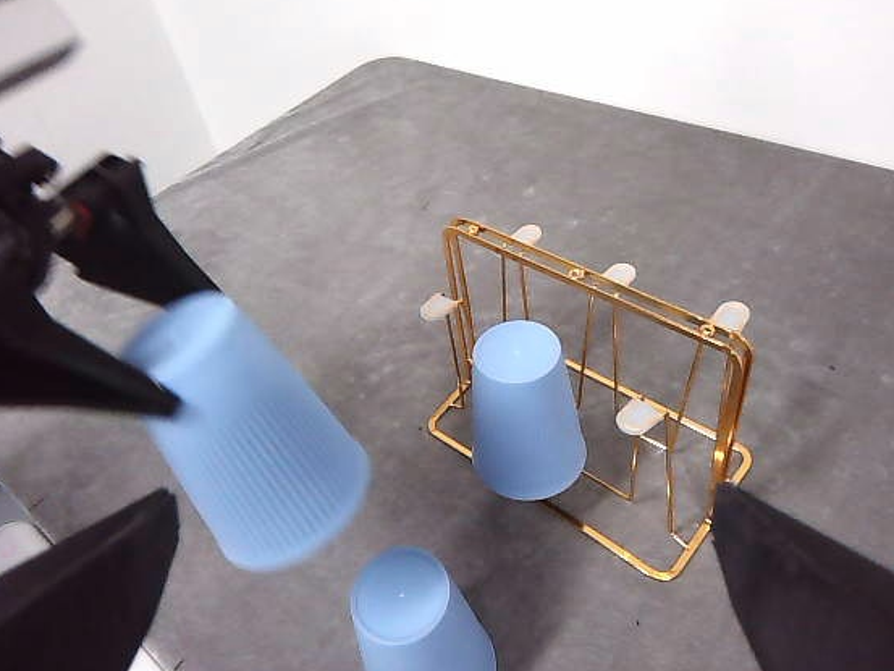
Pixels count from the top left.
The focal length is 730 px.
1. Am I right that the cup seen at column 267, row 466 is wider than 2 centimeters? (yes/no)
Yes.
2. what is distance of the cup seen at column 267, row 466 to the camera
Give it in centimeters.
Approx. 28.4 centimeters.
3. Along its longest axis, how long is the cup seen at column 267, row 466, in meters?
Approx. 0.113 meters.
